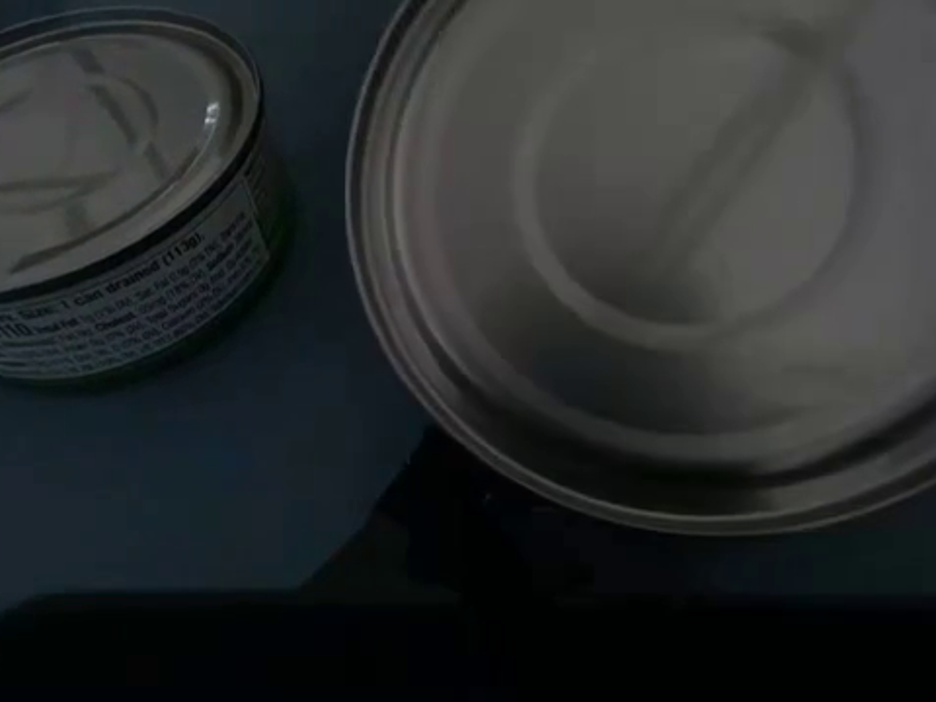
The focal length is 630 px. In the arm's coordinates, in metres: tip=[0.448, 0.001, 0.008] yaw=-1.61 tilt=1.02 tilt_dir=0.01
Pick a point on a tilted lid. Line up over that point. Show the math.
Tilted lid: at (681, 254)
Going straight down, the gripper lands at: (470, 466)
Gap right in the picture: about 0.032 m
Gap up in the picture: about 0.015 m
Picture right, in the arm's axes = (cos(yaw), sin(yaw)) = (cos(-1.61), sin(-1.61)) = (-0.039, -0.999)
Picture up, in the arm's axes = (-sin(yaw), cos(yaw)) = (0.999, -0.039)
Move = gap right * picture right + gap up * picture up = 0.032 * (-0.039, -0.999) + 0.015 * (0.999, -0.039) = (0.014, -0.033) m
Goal = tip + move = (0.448, 0.001) + (0.014, -0.033) = (0.462, -0.032) m
Length of the move = sqrt(0.014^2 + (-0.033)^2) = 0.036 m
Lined up to begin with (within 0.02 m)? 0.036 >= 0.02, so no
